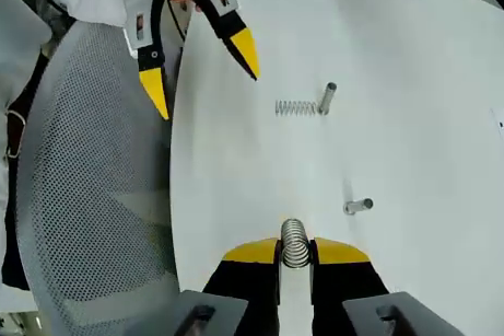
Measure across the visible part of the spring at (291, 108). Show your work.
Actual span ~ 5.3 cm
Edges: (276, 108), (316, 108)
Span in pixels = 316 - 276 = 40 px
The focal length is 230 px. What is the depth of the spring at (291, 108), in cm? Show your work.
Depth = focal length * actual span / span in pixels = 230 * 5.3 / 40 = 30.5 cm
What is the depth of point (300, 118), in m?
0.298
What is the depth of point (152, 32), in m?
0.161
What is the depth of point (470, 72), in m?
0.357
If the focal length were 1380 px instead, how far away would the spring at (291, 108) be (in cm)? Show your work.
Depth = focal length * actual span / span in pixels = 1380 * 5.3 / 40 = 182.8 cm
